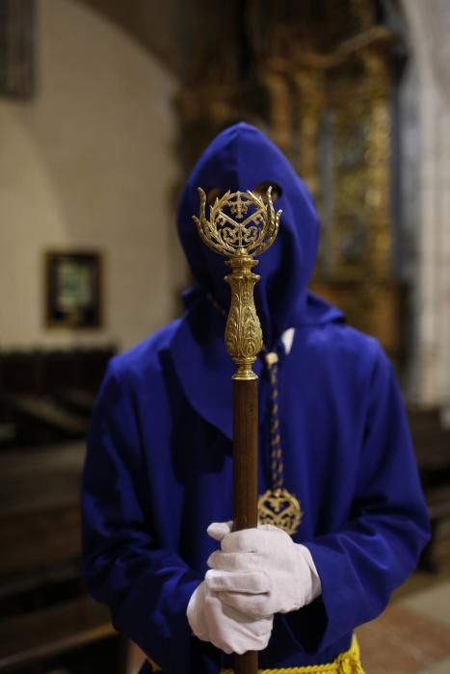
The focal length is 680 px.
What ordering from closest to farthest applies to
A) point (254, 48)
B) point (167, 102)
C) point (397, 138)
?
point (397, 138), point (254, 48), point (167, 102)

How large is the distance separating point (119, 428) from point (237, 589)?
0.45 metres

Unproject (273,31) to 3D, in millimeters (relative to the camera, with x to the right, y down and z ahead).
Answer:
(509, -3230, 7219)

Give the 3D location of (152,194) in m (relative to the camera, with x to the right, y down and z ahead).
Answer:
(-1.03, -2.02, 9.74)

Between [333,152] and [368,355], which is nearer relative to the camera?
[368,355]

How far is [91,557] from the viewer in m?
1.30

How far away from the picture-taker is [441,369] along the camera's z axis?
6418 mm

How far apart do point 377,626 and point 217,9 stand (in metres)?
8.32

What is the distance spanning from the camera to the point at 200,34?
9.56m

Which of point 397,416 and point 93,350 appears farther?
point 93,350

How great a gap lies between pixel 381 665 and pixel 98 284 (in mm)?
7561

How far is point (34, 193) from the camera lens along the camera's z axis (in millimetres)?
8875

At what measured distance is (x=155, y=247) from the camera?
385 inches

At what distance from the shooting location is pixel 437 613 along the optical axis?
3.49 meters

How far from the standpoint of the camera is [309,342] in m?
1.41

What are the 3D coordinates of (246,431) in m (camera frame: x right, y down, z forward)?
(0.03, 0.13, 0.95)

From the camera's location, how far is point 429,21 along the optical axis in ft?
17.3

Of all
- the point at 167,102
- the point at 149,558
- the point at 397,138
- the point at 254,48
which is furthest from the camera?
the point at 167,102

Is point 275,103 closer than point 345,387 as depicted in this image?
No

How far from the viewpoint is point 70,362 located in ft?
29.0

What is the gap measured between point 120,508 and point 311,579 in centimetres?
39

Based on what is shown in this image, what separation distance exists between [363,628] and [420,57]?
516 cm

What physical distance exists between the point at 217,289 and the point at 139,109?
8910mm
